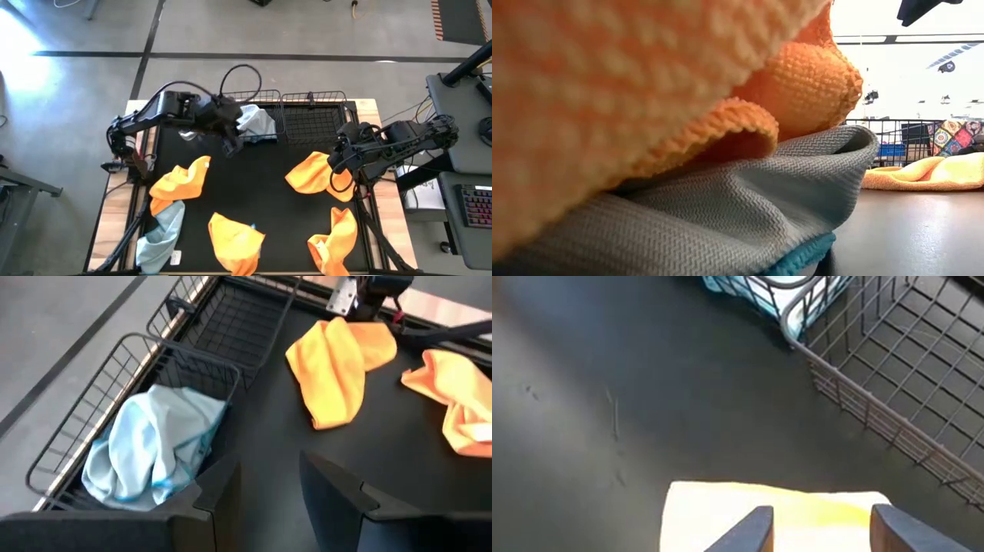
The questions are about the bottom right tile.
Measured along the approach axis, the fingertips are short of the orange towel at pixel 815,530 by 21.6 centimetres.
